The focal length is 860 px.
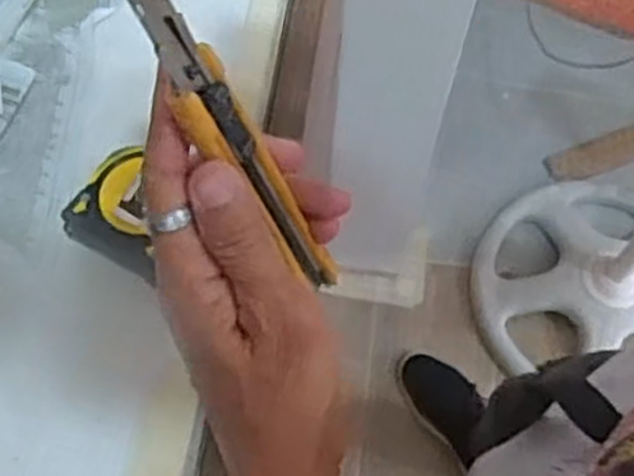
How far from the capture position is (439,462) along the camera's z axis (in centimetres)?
138.5

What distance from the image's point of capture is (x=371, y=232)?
1.510 m

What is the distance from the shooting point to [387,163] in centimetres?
149.7

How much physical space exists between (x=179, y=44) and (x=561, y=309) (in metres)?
1.253

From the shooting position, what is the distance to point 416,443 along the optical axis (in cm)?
139.7

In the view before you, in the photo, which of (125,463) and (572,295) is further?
(572,295)

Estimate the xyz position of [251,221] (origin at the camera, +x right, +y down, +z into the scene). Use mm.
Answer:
(-23, -6, 308)

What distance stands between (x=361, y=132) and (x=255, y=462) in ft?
3.947

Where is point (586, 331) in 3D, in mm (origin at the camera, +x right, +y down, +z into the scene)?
(441, 151, 1457)

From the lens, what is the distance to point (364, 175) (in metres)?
1.500

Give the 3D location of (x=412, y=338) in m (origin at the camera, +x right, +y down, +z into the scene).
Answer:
(0.163, 0.171, 1.502)

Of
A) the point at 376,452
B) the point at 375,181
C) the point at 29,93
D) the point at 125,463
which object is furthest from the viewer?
the point at 375,181

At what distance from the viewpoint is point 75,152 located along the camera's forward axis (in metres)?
0.506

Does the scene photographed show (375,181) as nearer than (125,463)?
No

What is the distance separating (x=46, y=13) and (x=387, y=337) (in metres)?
1.032

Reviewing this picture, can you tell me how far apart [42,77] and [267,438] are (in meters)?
0.320

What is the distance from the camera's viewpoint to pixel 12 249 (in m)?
0.465

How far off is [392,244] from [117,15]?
1.016m

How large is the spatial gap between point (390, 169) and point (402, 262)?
163 millimetres

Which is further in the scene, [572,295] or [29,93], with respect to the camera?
[572,295]

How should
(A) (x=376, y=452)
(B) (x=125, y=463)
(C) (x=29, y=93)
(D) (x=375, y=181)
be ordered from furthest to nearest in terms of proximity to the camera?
1. (D) (x=375, y=181)
2. (A) (x=376, y=452)
3. (C) (x=29, y=93)
4. (B) (x=125, y=463)

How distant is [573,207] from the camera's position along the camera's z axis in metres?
1.524

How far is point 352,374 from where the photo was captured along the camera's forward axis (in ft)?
4.703
